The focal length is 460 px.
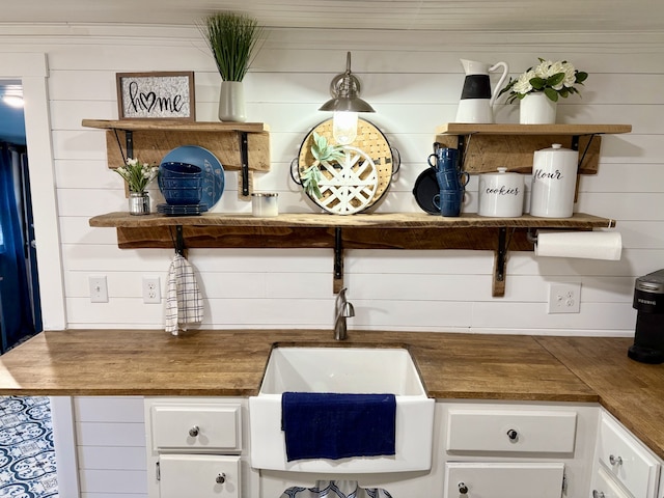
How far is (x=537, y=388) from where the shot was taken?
1.43 metres

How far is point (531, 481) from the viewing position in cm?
142

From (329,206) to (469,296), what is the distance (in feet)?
2.26

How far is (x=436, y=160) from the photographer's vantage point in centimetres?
173

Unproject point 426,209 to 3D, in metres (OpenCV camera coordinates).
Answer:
(0.38, -0.16, 1.83)

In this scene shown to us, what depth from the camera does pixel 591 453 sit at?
1.43 metres

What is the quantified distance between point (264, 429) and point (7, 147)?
13.5 ft

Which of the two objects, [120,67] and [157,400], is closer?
[157,400]

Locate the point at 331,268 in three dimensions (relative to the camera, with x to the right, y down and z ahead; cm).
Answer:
(0, 8, 191)

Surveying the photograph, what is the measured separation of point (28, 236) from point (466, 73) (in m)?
4.39

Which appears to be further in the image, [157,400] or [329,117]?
[329,117]

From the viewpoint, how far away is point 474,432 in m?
1.42

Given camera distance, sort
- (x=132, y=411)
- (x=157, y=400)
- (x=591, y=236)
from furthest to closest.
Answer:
(x=132, y=411) → (x=591, y=236) → (x=157, y=400)

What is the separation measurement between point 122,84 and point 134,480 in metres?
1.66

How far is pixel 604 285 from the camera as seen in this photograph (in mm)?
1903

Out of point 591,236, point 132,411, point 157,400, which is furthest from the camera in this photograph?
point 132,411

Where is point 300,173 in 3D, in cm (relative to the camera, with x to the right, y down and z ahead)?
(-12, -29, 180)

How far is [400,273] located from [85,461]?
1575mm

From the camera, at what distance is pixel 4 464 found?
2588 millimetres

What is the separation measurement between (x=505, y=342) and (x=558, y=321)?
0.93 feet

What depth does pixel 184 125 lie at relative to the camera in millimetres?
1621

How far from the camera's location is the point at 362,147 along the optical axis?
5.88ft

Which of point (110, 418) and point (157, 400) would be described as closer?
point (157, 400)
